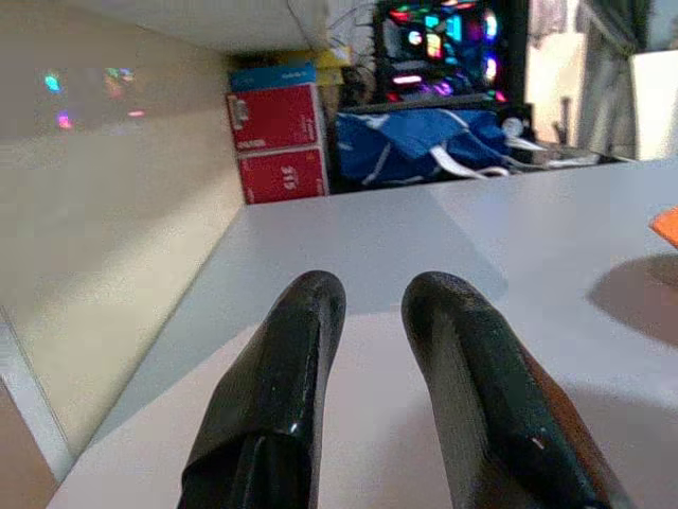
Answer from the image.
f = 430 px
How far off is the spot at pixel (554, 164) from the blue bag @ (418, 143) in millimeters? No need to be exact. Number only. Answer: 287
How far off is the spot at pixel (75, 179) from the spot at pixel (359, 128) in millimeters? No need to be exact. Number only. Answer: 652
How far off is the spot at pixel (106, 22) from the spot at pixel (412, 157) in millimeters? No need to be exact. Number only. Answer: 598
